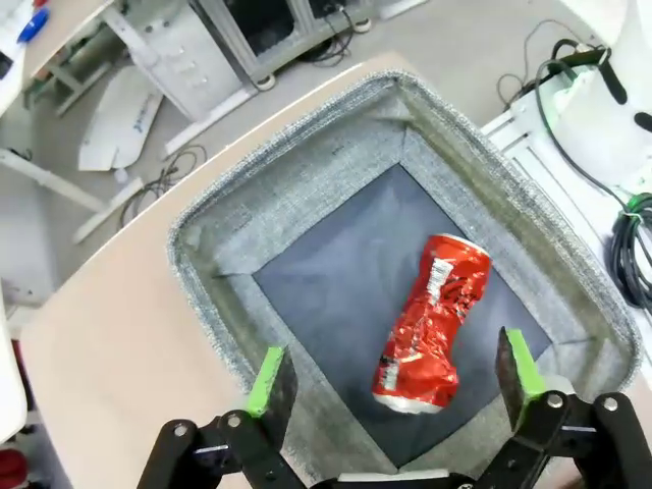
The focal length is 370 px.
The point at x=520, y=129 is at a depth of 41.8 centimeters.
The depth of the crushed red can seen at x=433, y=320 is 24.0 centimeters.
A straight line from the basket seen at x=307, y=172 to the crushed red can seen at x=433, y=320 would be 14.6 centimeters long.
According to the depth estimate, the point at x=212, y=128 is 121.5 centimeters from the camera.
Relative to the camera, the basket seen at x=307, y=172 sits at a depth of 28.5 centimeters.
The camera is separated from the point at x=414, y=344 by 23.4 centimeters.
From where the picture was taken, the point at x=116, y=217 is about 125.1 centimeters away.
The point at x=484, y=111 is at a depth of 106.1 centimeters.
